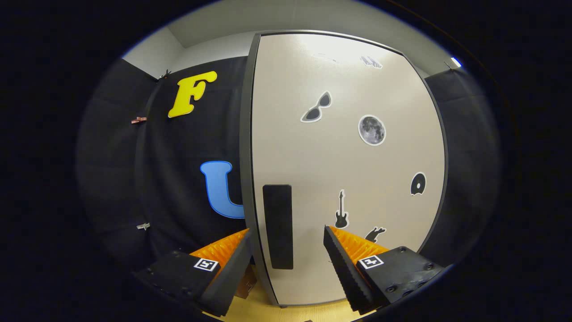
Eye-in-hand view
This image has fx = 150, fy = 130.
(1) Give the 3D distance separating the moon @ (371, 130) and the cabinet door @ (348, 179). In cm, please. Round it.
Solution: That's roughly 9 centimetres.
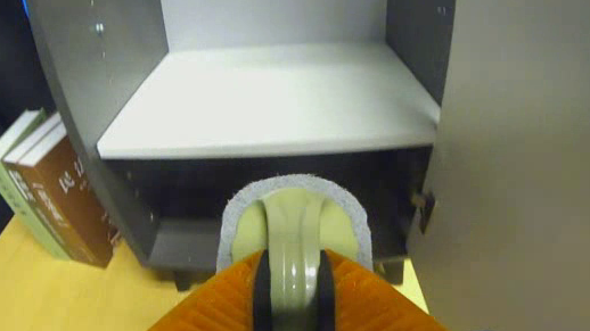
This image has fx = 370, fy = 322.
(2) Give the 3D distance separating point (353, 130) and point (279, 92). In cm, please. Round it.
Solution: That's roughly 11 centimetres.
